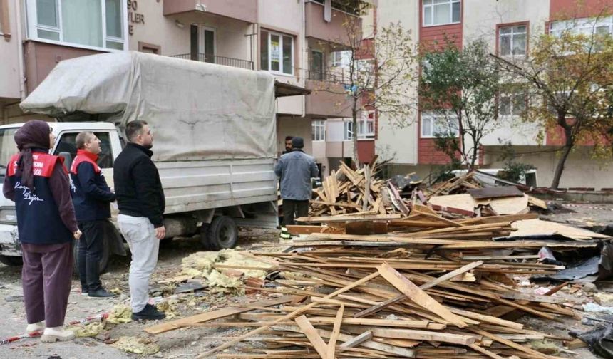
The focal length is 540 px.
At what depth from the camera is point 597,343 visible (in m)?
4.44

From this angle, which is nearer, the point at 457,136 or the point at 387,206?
the point at 387,206

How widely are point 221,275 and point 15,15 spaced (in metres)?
9.80

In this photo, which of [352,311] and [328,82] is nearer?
[352,311]

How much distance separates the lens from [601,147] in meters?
19.8

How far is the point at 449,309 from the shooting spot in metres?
4.43

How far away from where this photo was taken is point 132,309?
5.62 metres

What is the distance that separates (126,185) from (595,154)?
794 inches

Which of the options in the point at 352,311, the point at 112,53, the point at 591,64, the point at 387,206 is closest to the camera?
the point at 352,311

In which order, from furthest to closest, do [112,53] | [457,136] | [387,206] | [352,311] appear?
[457,136] → [387,206] → [112,53] → [352,311]

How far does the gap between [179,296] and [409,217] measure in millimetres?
2904

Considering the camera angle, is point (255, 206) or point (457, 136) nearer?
point (255, 206)

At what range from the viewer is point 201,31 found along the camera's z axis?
19.1m

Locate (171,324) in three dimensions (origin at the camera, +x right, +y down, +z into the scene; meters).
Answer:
(-1.19, 1.28, 4.77)

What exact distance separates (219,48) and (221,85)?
10.6 metres

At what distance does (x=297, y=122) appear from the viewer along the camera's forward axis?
2494 centimetres

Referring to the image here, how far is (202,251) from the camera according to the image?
33.6 feet

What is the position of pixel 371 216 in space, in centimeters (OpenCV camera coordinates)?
(66, 38, 552)

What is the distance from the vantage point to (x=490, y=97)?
62.6 ft

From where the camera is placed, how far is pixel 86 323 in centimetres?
550

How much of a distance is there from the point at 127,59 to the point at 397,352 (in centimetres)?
634

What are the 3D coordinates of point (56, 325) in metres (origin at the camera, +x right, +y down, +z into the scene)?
(-2.30, 1.35, 4.97)

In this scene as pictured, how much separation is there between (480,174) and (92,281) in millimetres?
11189
